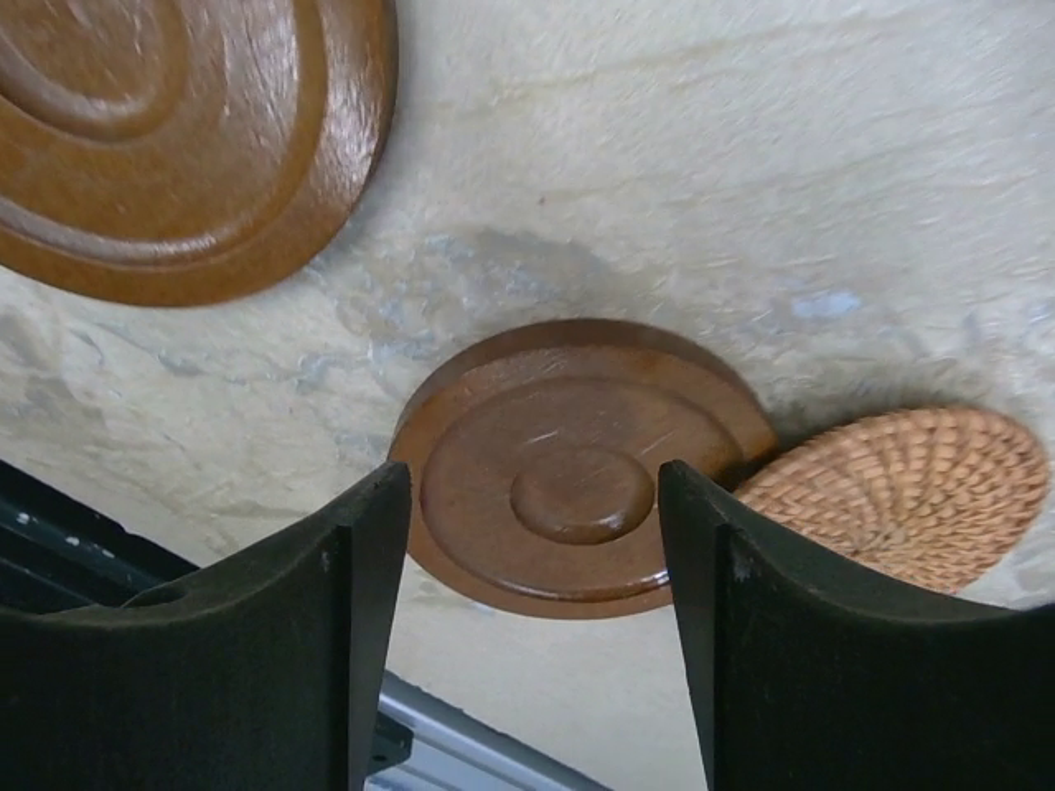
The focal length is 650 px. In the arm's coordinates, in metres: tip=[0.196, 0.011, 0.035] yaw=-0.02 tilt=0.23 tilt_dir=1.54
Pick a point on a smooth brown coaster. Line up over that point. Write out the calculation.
Smooth brown coaster: pixel (536, 440)
Going straight down, the gripper lands at: (533, 421)
Offset right in the image: about 0.001 m
Offset up in the image: about -0.007 m
Image right, in the arm's axes = (cos(yaw), sin(yaw)) = (cos(-0.02), sin(-0.02)) = (1.000, -0.020)
Image up, in the arm's axes = (-sin(yaw), cos(yaw)) = (0.020, 1.000)
Move = offset right * image right + offset up * image up = 0.001 * (1.000, -0.020) + (-0.007) * (0.020, 1.000) = (0.001, -0.007) m
New position = tip + move = (0.196, 0.011) + (0.001, -0.007) = (0.197, 0.004) m
Distance to move = sqrt(0.001^2 + (-0.007)^2) = 0.007 m
Lined up before moving (within 0.02 m)? 0.007 < 0.02, so yes
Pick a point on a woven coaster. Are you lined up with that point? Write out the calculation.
Woven coaster: pixel (925, 495)
Going straight down, the gripper lands at: (533, 421)
Offset right in the image: about 0.107 m
Offset up in the image: about -0.024 m
Image right, in the arm's axes = (cos(yaw), sin(yaw)) = (cos(-0.02), sin(-0.02)) = (1.000, -0.020)
Image up, in the arm's axes = (-sin(yaw), cos(yaw)) = (0.020, 1.000)
Move = offset right * image right + offset up * image up = 0.107 * (1.000, -0.020) + (-0.024) * (0.020, 1.000) = (0.107, -0.026) m
New position = tip + move = (0.196, 0.011) + (0.107, -0.026) = (0.303, -0.015) m
Distance to move = sqrt(0.107^2 + (-0.026)^2) = 0.110 m
Lined up (within 0.02 m)? 0.110 >= 0.02, so no
